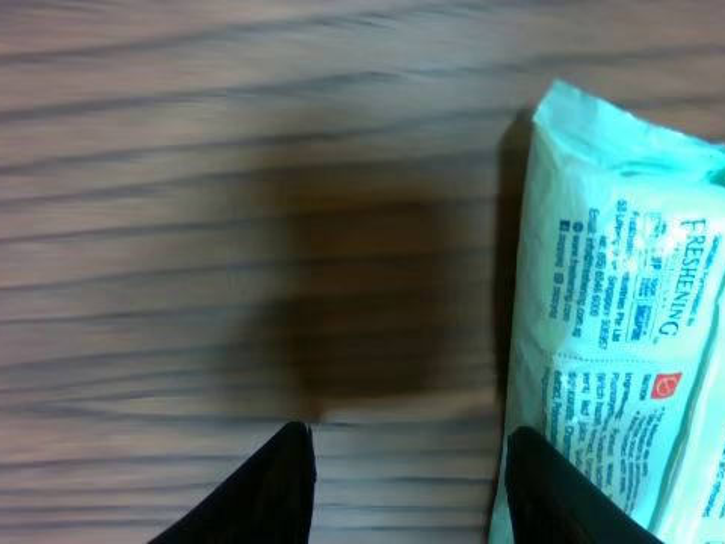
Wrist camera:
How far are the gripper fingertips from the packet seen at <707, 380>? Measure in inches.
2.4 inches.
